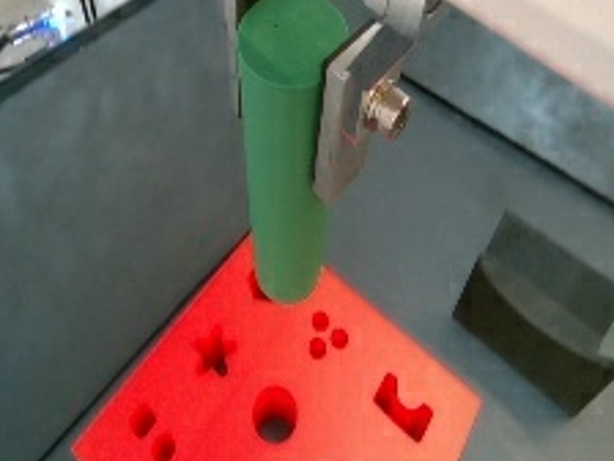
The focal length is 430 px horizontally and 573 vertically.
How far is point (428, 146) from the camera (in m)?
0.556
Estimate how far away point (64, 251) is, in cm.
38.1
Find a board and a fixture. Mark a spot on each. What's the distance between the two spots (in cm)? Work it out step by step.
Board: pixel (171, 456), depth: about 34.4 cm
Fixture: pixel (552, 305), depth: about 42.9 cm
Difference across the image: about 37.4 cm
Depth difference = 42.9 - 34.4 = 8.5 cm
Distance = sqrt(difference across the image^2 + depth difference^2) = sqrt(37.4^2 + 8.5^2) = 38.4 cm
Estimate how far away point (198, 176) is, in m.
0.453
